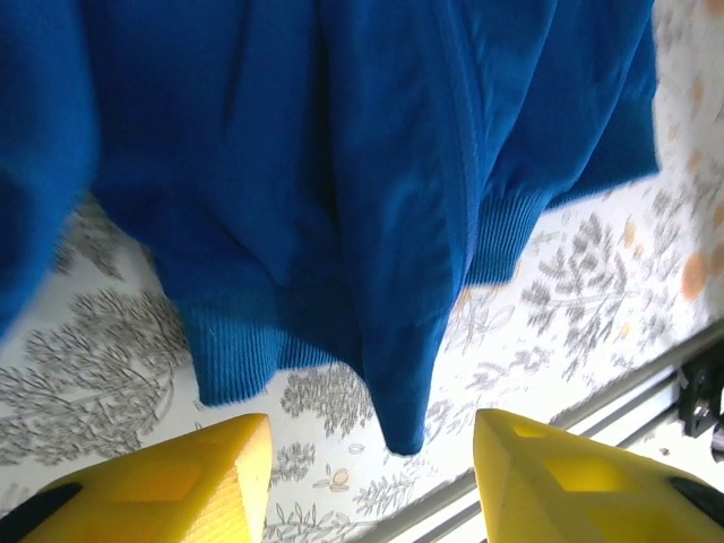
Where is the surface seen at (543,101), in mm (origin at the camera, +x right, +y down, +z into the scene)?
(68, -65, 167)

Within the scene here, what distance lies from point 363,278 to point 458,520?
0.620ft

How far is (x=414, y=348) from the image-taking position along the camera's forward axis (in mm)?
128

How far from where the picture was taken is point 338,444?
0.195 metres

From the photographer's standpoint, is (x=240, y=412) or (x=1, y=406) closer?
(x=1, y=406)

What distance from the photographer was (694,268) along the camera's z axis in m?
0.341

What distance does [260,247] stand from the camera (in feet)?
0.403

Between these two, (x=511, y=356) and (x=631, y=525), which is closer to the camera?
(x=631, y=525)

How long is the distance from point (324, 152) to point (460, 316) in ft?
0.417

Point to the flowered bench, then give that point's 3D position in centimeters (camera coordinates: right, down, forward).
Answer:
(567, 295), at (12.1, 1.4, 26.3)

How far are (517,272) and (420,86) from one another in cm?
14.5

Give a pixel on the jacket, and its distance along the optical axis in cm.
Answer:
(341, 169), 11.9 cm

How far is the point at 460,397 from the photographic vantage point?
0.230 m

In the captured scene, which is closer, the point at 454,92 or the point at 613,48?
the point at 454,92

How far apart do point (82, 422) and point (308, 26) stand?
0.455ft

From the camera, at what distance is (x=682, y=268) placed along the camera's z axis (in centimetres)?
33.2

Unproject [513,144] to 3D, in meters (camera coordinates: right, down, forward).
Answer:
(0.055, -0.048, 0.165)

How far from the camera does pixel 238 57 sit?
107 mm

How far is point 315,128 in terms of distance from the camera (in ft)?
0.388
